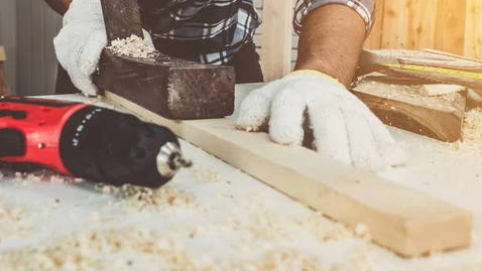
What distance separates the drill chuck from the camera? 67 cm.
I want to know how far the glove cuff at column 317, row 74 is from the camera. 93 cm.
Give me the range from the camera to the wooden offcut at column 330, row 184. 67 cm.
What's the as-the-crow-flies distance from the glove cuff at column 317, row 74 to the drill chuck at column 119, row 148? 33 cm.
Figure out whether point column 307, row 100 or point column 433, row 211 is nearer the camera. Point column 433, row 211.
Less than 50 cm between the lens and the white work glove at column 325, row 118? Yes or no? No.
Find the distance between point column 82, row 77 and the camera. 107 cm.
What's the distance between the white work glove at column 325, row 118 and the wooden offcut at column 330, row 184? 13 cm.
